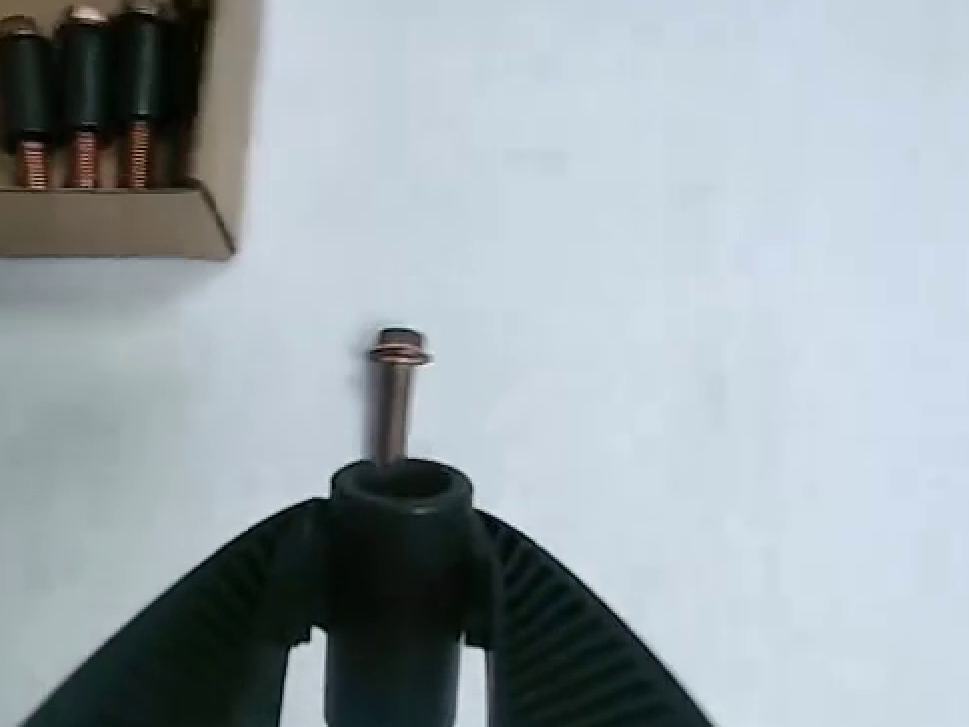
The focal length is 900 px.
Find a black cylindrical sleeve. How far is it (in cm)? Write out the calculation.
Position in the image: (398, 606)
Edges: (329, 606), (465, 608)
Apparent size = sqrt((465 - 329)**2 + (608 - 606)**2) = 136 px
Physical size ~ 1.9 cm
Depth = focal length * physical size / apparent size = 900 * 1.9 / 136 = 12.6 cm
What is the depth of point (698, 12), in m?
0.30
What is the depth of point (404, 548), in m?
0.12
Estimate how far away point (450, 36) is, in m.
0.30
